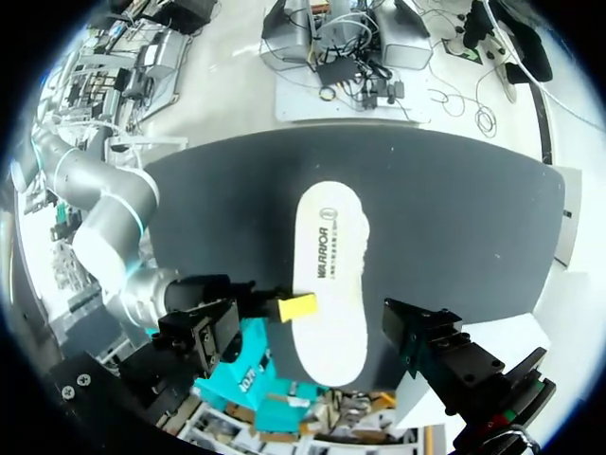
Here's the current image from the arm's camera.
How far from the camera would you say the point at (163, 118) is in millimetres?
1191 millimeters.

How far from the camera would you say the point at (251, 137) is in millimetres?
333 millimeters.

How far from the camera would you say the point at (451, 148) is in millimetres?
247 millimeters.

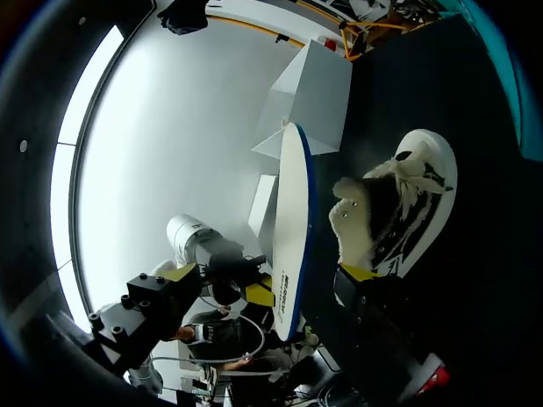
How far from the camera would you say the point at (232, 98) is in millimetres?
1426 millimeters.

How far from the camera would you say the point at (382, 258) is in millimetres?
156 millimeters.

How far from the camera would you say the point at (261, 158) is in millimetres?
1606 millimeters.

